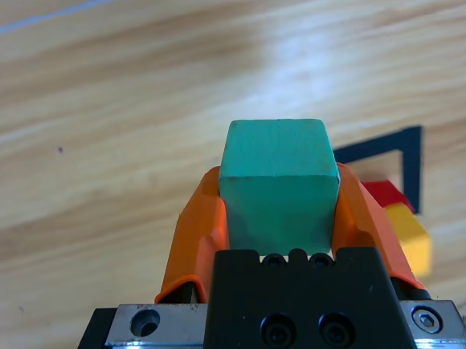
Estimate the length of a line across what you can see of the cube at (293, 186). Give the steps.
Physical span ~ 4.1 cm
Opposite edges: (219, 186), (338, 186)
Span in the image = 338 - 219 = 119 px
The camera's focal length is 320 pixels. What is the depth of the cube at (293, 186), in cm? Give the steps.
Distance from the camera = focal length * physical span / span in the image = 320 * 4.1 / 119 = 11.0 cm
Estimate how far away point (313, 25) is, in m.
0.220
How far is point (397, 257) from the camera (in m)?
0.090
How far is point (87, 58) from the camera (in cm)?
21.7
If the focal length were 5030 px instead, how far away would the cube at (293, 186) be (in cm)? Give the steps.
Distance from the camera = focal length * physical span / span in the image = 5030 * 4.1 / 119 = 173.3 cm
